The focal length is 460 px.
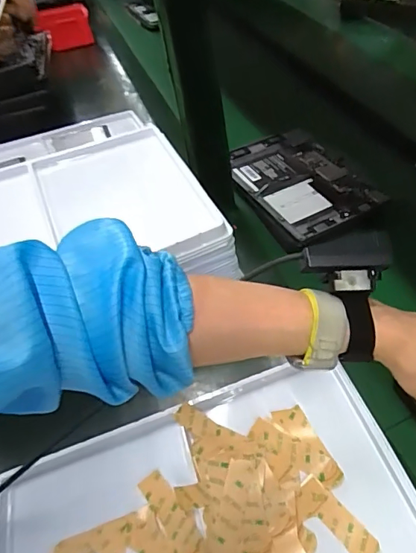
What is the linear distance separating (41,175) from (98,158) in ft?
0.232

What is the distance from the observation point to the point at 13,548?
40.7cm

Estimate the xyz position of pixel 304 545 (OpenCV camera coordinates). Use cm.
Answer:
(7.7, 20.4, 34.6)

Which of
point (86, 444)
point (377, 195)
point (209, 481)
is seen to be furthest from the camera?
point (377, 195)

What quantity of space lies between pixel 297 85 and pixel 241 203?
2.139 feet

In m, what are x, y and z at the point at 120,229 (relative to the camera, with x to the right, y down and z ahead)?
(-0.050, -0.031, 0.312)

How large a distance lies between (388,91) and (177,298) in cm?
135.5

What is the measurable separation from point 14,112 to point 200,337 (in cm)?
81.2

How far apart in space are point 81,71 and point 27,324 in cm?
114.1

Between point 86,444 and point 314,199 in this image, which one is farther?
point 314,199

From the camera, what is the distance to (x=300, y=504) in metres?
0.369

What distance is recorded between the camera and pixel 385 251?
0.332 meters

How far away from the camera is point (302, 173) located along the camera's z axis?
672 mm

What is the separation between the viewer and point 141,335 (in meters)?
0.300

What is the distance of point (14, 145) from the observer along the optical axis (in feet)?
2.815

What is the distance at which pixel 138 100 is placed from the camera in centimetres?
99.5

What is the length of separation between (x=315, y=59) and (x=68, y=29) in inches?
26.72

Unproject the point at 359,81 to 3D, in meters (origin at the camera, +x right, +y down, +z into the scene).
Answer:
(0.486, -0.616, 1.379)

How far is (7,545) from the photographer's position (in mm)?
410

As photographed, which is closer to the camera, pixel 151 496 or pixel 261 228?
pixel 151 496

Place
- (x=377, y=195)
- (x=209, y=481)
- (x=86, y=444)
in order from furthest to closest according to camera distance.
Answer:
(x=377, y=195), (x=86, y=444), (x=209, y=481)

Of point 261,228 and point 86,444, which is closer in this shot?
point 86,444

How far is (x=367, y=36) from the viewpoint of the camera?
1245mm
